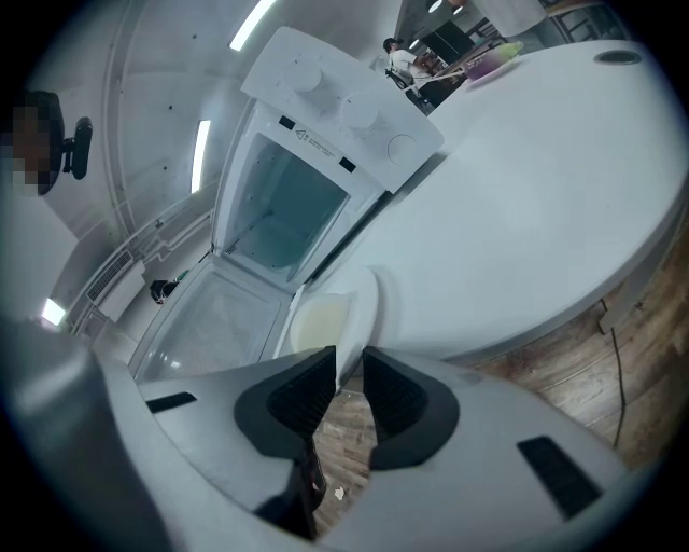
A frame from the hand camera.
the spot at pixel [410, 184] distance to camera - 0.208 meters
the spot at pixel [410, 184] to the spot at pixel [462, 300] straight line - 0.186 meters
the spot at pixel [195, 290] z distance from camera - 0.258 meters
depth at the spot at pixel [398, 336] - 0.122 meters
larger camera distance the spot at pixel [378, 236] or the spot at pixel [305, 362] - the spot at pixel [378, 236]
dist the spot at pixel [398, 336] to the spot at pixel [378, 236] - 0.137 meters
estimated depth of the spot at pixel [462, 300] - 0.084 meters
